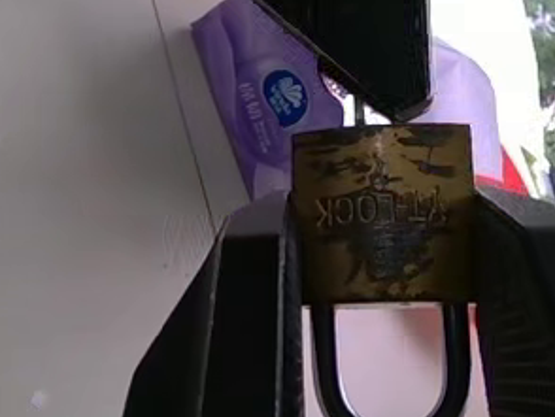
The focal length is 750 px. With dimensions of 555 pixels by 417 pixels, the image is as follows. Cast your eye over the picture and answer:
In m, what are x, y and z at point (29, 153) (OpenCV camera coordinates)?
(-0.090, -0.020, 0.270)

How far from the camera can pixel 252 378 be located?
0.064m

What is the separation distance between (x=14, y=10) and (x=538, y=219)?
0.259 meters

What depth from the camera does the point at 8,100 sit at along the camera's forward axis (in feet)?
0.892

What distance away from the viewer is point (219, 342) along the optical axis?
0.223ft

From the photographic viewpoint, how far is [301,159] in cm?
10.0

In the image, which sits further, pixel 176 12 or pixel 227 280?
pixel 176 12

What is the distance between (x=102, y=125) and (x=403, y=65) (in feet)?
0.707

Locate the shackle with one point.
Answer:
(387, 393)

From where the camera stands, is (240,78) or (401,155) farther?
(240,78)

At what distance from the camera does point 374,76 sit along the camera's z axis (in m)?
0.109

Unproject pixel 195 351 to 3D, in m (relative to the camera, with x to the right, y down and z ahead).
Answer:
(-0.007, 0.013, 0.067)

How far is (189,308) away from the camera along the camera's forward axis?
72 millimetres

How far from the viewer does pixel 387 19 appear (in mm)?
106

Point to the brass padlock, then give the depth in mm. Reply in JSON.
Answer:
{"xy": [384, 206], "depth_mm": 96}

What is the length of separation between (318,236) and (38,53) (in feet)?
0.751

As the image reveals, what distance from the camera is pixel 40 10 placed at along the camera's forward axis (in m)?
0.303

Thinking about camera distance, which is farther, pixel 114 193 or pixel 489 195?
pixel 114 193

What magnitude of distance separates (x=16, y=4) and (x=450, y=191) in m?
0.246
